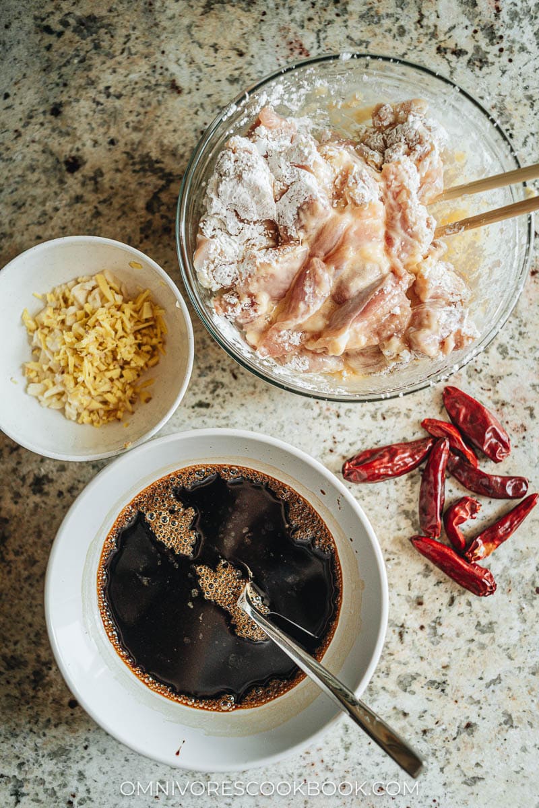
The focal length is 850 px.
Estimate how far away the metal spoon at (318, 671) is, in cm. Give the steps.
Edge pixels: (242, 593), (420, 774)
Actual span across the view ≈ 12.7 cm
Apparent span = √((420 − 242)² + (774 − 593)²) = 254 px
Distance = focal length × actual span / apparent span = 850 × 12.7 / 254 = 42.5 cm
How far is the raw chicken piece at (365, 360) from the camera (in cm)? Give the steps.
Edge pixels: (344, 364), (384, 356)
Actual span across the view ≈ 2.1 cm
Apparent span = √((384 − 344)² + (364 − 356)²) = 41 px
Distance = focal length × actual span / apparent span = 850 × 2.1 / 41 = 43.5 cm
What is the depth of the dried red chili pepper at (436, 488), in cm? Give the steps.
Edge pixels: (441, 438), (430, 537)
Actual span across the view ≈ 5.8 cm
Apparent span = √((441 − 430)² + (537 − 438)²) = 100 px
Distance = focal length × actual span / apparent span = 850 × 5.8 / 100 = 49.3 cm
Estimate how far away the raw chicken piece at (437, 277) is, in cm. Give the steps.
Edge pixels: (413, 287), (466, 287)
Actual span across the view ≈ 2.7 cm
Apparent span = 466 − 413 = 53 px
Distance = focal length × actual span / apparent span = 850 × 2.7 / 53 = 43.3 cm
